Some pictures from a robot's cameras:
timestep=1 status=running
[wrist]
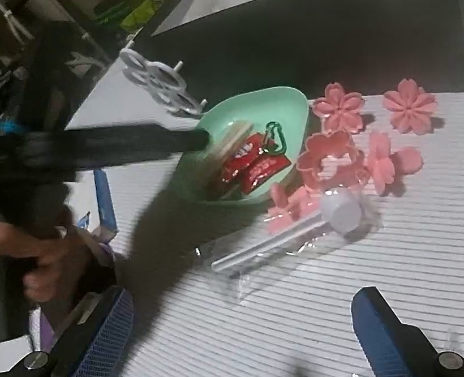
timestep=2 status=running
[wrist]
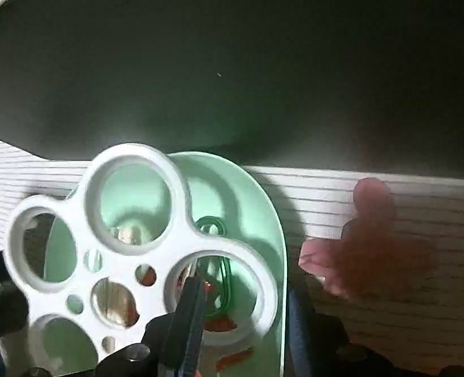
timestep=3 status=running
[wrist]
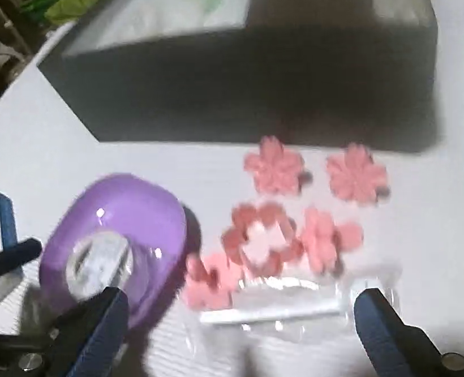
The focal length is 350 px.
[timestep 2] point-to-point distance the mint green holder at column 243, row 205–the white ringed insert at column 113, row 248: 5.3 centimetres
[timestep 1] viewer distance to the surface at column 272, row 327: 21.6 centimetres
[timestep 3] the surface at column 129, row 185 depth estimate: 28.8 centimetres
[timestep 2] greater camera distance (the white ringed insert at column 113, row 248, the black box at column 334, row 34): The white ringed insert
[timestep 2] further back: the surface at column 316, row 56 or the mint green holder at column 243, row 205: The mint green holder at column 243, row 205
